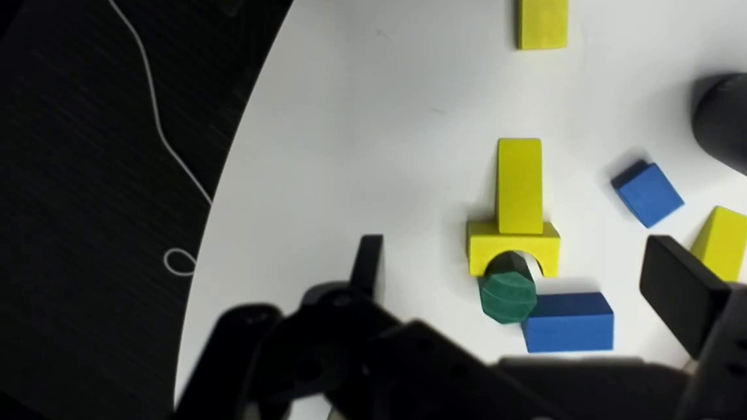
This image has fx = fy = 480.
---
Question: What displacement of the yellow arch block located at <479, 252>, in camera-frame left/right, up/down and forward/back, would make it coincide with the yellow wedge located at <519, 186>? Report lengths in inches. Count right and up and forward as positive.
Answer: [1.1, 1.8, 0.1]

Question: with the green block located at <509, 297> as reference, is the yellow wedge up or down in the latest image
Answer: up

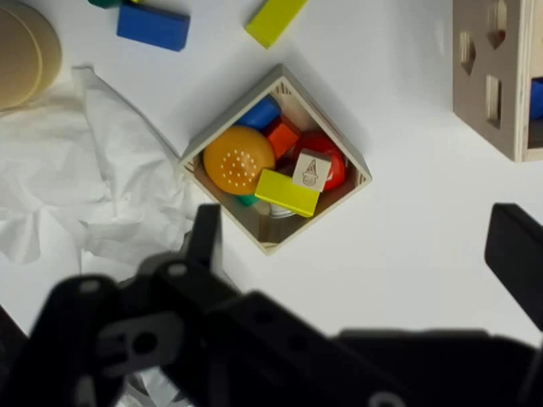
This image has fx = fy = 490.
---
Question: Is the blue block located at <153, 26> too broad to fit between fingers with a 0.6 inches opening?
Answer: Yes.

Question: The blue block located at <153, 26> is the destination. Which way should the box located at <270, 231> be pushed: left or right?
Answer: left

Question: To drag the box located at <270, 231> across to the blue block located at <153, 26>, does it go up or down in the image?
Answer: up

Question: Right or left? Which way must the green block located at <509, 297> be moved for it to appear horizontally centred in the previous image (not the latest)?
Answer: left

